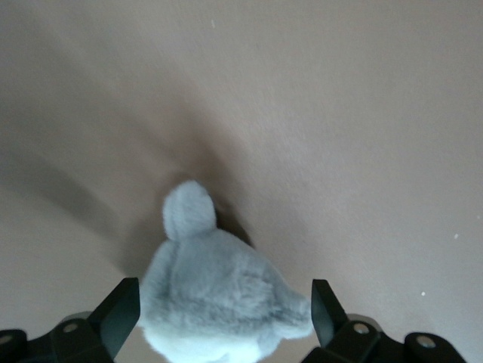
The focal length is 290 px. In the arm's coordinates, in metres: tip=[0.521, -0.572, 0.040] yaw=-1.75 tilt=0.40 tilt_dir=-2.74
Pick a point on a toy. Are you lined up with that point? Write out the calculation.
Toy: at (219, 296)
Going straight down, the gripper lands at: (225, 295)
Gap right in the picture ~ -0.005 m
Gap up in the picture ~ 0.011 m
Picture right, in the arm's axes = (cos(yaw), sin(yaw)) = (cos(-1.75), sin(-1.75)) = (-0.178, -0.984)
Picture up, in the arm's axes = (-sin(yaw), cos(yaw)) = (0.984, -0.178)
Move = gap right * picture right + gap up * picture up = -0.005 * (-0.178, -0.984) + 0.011 * (0.984, -0.178) = (0.012, 0.003) m
New position = tip + move = (0.521, -0.572) + (0.012, 0.003) = (0.533, -0.569) m
Length of the move = sqrt(0.012**2 + 0.003**2) = 0.012 m
Lined up (within 0.02 m)? 0.012 < 0.02, so yes
